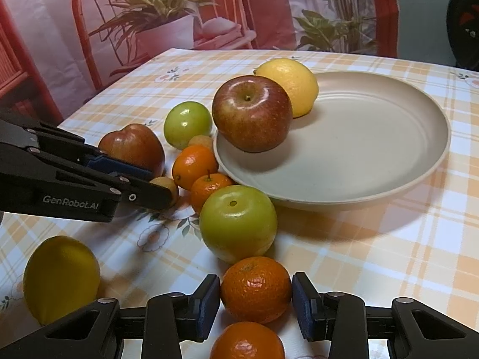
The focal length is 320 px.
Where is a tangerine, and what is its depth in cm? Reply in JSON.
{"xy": [256, 289], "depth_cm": 13.4}
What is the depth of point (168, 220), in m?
0.243
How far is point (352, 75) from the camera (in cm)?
29.8
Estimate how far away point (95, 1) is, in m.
0.521
